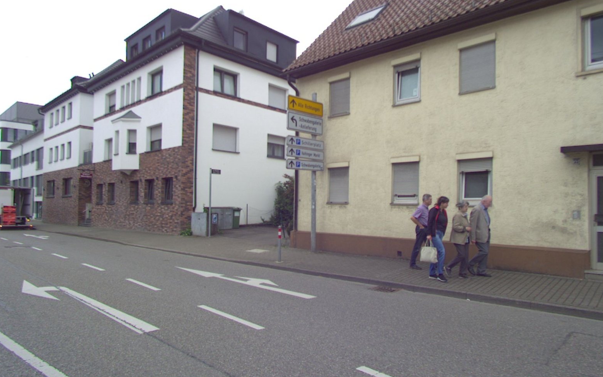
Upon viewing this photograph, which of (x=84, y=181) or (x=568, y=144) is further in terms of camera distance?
(x=84, y=181)

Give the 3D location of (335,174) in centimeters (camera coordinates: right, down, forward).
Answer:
(108, -44, 1228)

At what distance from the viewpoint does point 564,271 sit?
796cm

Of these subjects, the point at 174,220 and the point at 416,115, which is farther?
the point at 174,220

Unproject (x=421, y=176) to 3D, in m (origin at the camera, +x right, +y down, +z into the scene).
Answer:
(3.18, -0.29, 10.29)

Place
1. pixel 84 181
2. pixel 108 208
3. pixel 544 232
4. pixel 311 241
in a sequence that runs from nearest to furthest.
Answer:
pixel 544 232, pixel 311 241, pixel 108 208, pixel 84 181

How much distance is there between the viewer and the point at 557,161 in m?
8.32

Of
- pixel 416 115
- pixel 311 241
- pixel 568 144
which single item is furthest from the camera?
pixel 311 241

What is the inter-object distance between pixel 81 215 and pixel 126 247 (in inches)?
669

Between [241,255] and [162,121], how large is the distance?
11057mm

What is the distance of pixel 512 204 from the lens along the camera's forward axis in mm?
8871

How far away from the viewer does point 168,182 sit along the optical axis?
19795 mm

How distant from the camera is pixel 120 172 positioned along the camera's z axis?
23.1 meters

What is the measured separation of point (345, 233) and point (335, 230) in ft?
1.42

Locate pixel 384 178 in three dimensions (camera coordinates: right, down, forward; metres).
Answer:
(2.35, -0.28, 11.06)

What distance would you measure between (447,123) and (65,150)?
30270 mm

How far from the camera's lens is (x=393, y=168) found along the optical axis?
10.9 metres

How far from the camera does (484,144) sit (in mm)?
9327

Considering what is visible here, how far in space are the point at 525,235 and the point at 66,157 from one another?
3189cm

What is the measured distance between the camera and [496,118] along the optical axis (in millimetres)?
9167

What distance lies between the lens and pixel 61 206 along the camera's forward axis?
99.7 feet

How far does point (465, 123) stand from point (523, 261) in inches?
134
